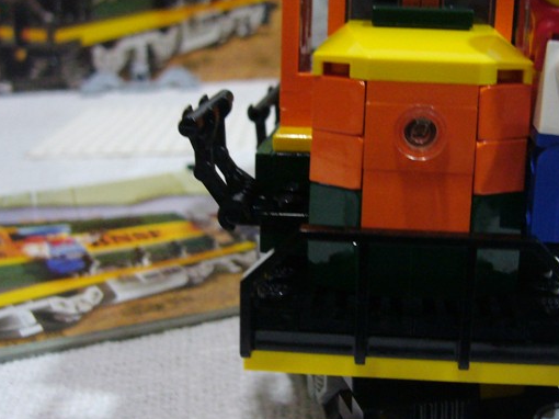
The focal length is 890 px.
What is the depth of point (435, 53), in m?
0.14
